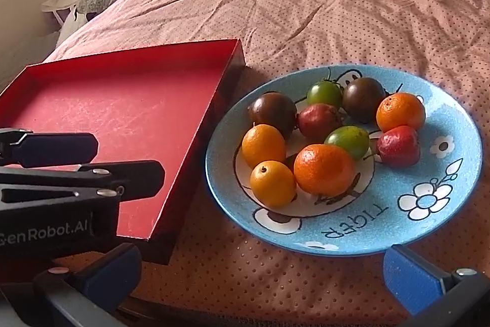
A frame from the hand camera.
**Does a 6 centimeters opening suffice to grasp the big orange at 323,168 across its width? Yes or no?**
Yes

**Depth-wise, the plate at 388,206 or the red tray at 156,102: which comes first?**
It looks like the plate is nearer.

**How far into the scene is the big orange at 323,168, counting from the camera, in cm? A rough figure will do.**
About 24 centimeters from the camera.

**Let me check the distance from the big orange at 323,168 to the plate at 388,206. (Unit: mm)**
I'd say 53 millimeters.

